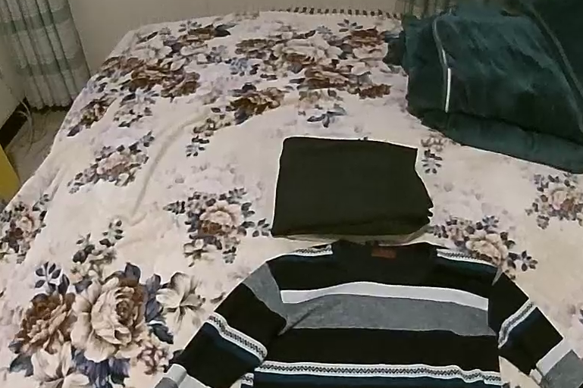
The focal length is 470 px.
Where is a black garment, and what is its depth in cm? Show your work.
Position in the image: (336, 185)
Edge pixels: (277, 186), (425, 187)
Apparent size = √((425 - 277)² + (187 - 186)²) = 148 px
Physical size ≈ 29.7 cm
Distance = focal length · physical size / apparent size = 470 · 29.7 / 148 = 94.3 cm
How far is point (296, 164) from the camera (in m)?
0.96
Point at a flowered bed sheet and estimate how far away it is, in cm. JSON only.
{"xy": [142, 215], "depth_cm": 95.9}
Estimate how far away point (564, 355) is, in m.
0.74
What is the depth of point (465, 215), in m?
0.95
